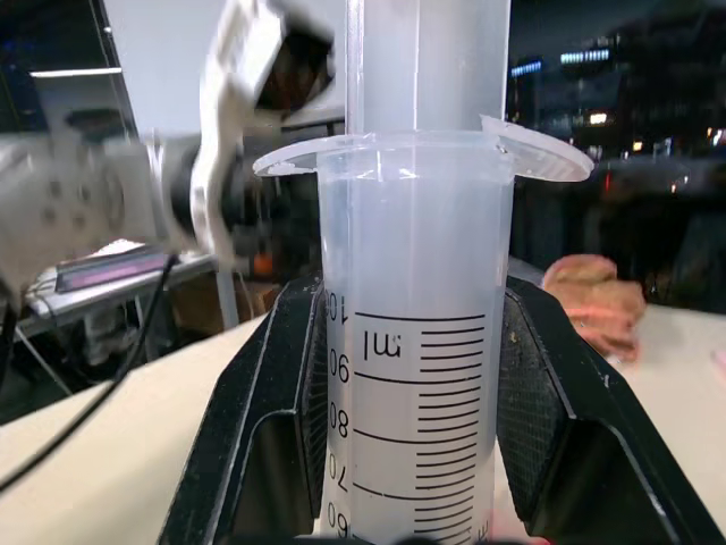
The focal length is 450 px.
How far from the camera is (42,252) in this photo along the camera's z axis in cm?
21.5

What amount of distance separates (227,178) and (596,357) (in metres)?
0.17

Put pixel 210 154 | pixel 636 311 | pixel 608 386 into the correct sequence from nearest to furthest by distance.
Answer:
pixel 608 386 < pixel 210 154 < pixel 636 311

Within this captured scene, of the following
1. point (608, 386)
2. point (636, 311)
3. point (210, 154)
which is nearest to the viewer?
point (608, 386)

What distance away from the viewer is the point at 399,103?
7.4 cm

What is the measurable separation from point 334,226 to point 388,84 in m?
0.03

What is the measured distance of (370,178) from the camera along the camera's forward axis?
72 millimetres

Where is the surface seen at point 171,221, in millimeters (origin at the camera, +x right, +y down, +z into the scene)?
(-91, -25, 222)

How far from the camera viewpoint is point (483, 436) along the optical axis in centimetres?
7.7

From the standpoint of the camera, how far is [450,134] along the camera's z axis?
0.226 ft

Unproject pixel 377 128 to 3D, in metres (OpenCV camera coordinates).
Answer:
(0.004, -0.024, 0.076)

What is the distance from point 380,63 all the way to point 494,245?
1.42 inches

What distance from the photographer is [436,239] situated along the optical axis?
0.07 m

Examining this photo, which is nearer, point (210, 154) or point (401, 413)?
point (401, 413)

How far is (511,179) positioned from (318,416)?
5.0cm

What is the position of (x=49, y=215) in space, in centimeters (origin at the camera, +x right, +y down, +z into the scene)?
(-14.4, -2.7, 20.8)

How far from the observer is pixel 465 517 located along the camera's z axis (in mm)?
78

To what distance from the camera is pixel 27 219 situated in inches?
7.99

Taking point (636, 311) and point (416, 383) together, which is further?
point (636, 311)

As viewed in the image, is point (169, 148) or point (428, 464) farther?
point (169, 148)

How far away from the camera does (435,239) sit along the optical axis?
0.07 metres
